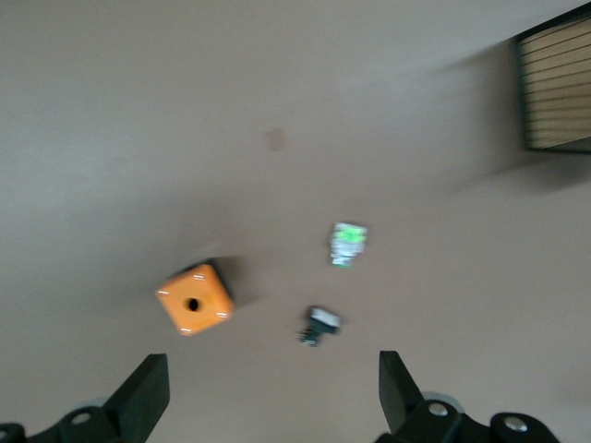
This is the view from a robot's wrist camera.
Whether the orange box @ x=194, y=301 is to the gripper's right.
no
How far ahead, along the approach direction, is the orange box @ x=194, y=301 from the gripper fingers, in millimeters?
340
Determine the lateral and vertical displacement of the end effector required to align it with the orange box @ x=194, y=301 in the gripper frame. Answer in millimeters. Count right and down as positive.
[-139, 76]
